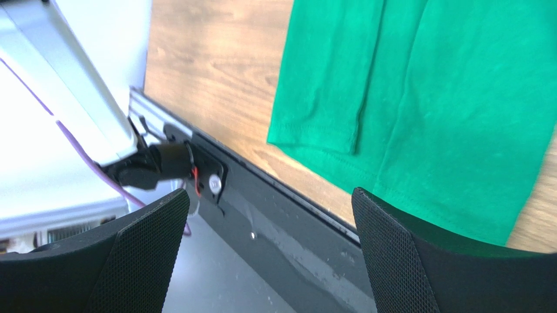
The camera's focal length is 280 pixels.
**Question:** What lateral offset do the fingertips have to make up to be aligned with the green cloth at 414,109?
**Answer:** Seen from the wrist camera, the green cloth at 414,109 is offset from the fingertips by 4.6in right.

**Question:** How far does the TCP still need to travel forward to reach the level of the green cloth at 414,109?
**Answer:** The along-axis distance from the fingertips to the green cloth at 414,109 works out to 3.9in.

